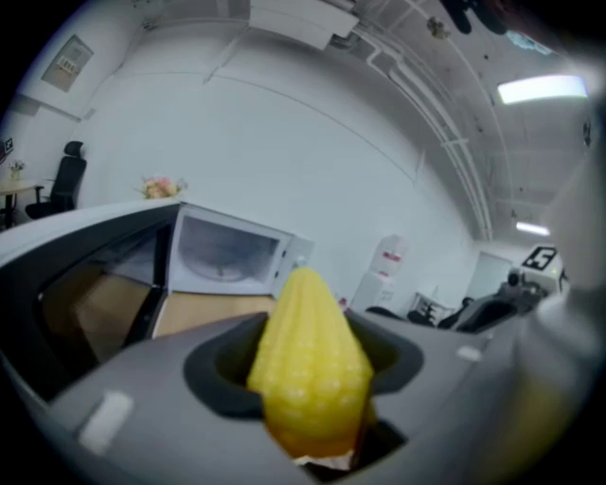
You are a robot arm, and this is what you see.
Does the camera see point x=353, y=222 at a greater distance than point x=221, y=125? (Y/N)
Y
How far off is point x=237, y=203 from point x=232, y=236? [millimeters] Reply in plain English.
Roughly 579 millimetres.
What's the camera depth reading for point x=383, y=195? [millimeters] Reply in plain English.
1395 millimetres from the camera.
